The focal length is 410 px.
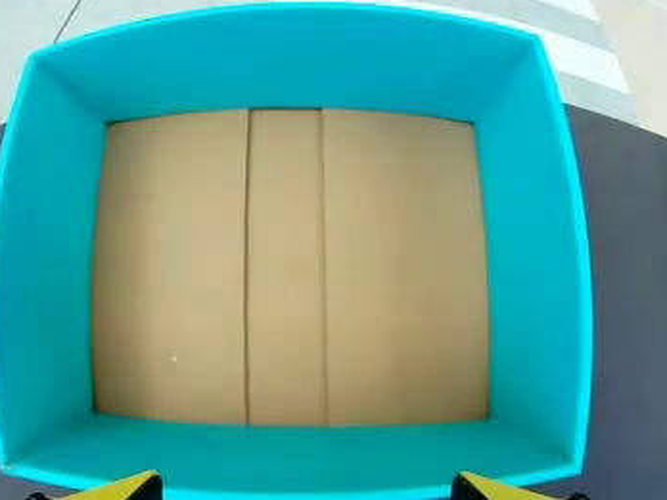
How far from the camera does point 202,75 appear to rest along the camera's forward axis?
0.974 ft

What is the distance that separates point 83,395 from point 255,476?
0.195 m

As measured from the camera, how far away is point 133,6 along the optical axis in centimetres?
59.7

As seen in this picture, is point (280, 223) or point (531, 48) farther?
point (280, 223)

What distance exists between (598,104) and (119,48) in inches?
27.03

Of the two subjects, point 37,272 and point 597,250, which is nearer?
point 37,272

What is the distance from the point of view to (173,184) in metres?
0.339

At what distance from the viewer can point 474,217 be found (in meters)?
0.353

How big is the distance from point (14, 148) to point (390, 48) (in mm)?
271

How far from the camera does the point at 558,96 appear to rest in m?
0.230

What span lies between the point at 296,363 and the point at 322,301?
0.180 feet

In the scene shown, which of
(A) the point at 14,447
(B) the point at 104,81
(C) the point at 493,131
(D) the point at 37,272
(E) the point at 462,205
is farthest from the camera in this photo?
(E) the point at 462,205

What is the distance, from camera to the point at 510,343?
0.298 m

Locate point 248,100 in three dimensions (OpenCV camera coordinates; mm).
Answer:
(-73, -136, 342)

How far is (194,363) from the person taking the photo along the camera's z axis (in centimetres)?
31.3

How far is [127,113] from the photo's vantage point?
13.27 inches

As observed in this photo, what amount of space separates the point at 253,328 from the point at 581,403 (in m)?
0.250

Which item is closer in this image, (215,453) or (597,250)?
(215,453)

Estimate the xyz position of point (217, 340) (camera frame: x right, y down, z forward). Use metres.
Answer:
(-0.095, 0.072, 0.318)

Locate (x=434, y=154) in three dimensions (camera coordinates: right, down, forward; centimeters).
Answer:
(9.2, -9.0, 36.0)

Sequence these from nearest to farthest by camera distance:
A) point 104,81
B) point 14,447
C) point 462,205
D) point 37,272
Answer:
point 14,447
point 37,272
point 104,81
point 462,205

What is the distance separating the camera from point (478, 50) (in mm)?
260

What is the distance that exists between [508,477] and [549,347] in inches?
3.75
